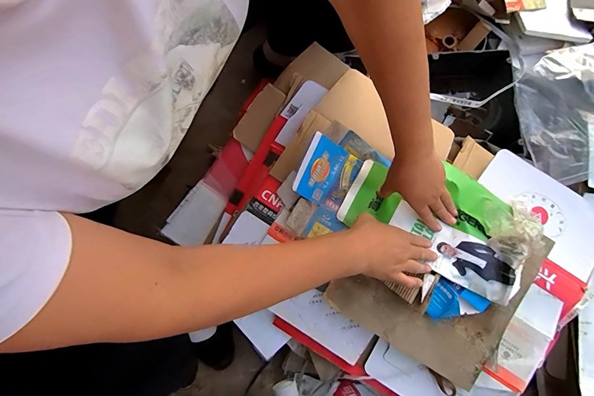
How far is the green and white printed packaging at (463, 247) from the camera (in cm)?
53.8
